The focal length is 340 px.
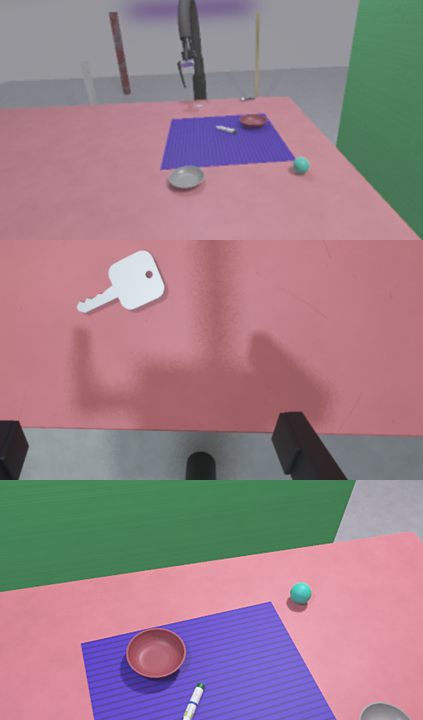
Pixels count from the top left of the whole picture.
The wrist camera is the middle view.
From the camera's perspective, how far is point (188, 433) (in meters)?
1.020

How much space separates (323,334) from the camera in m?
0.192

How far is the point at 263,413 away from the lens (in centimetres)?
20.2

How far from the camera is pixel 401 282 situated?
18.6 centimetres

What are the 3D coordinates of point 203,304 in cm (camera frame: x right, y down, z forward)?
(-0.5, -3.0, 18.6)

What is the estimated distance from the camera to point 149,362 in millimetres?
193

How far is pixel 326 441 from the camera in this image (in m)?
1.033

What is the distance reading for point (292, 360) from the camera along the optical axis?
0.194 m

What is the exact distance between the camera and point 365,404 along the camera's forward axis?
0.661 feet

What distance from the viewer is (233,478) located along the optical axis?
1.060 meters
